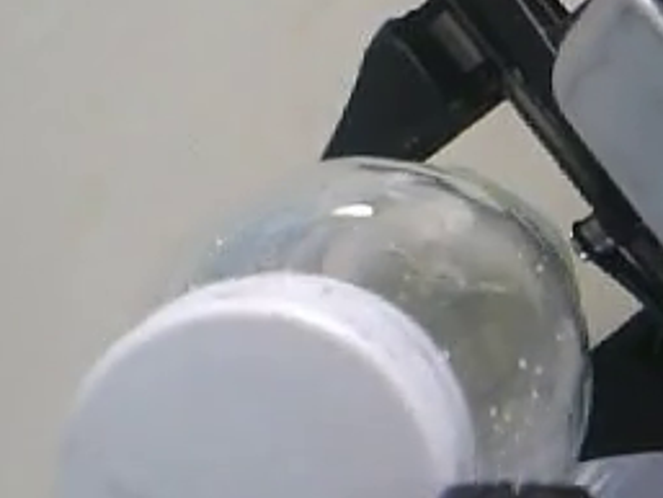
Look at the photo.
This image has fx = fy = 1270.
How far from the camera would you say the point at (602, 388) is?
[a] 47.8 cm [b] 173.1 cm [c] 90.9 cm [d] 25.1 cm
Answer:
[d]
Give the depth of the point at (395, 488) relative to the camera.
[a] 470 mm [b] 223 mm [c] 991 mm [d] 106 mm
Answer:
[d]
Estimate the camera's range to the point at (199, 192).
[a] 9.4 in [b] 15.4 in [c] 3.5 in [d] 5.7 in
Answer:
[b]
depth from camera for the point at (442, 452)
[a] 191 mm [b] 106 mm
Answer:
[b]
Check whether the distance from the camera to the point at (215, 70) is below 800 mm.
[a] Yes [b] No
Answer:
[a]
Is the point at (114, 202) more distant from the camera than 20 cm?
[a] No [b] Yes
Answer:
[b]
